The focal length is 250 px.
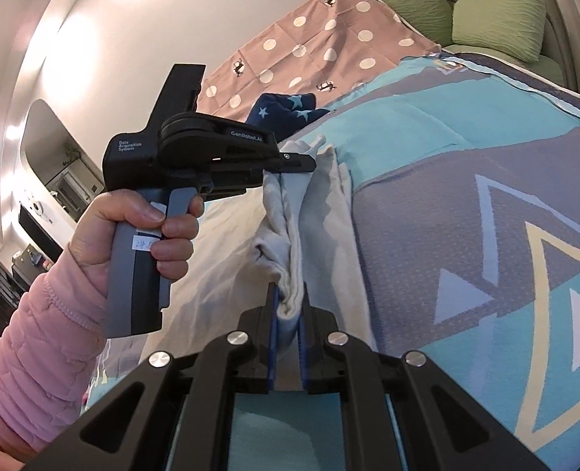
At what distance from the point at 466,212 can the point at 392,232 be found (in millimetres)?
61

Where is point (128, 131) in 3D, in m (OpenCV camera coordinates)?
(-1.170, -0.751, 1.441)

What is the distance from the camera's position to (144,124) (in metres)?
1.41

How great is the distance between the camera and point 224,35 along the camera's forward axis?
1.01 meters

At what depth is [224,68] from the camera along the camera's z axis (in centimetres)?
104.4

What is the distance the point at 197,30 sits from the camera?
3.237ft

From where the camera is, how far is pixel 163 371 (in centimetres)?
6.3

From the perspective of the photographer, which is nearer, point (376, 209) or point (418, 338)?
point (418, 338)

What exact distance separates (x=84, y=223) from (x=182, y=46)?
1.48m

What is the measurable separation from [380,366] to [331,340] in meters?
0.02

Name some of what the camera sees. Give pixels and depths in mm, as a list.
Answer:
- pink dotted sheet (309, 42): 842 mm

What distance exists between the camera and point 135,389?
5.6 centimetres

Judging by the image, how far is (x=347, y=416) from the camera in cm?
5.5

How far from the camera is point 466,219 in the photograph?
146 millimetres

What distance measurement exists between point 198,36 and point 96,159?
1390mm

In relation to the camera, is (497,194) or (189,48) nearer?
(497,194)

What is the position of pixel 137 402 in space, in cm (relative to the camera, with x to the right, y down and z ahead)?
(-4.7, 5.3, 5.5)

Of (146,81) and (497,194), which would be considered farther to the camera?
(146,81)
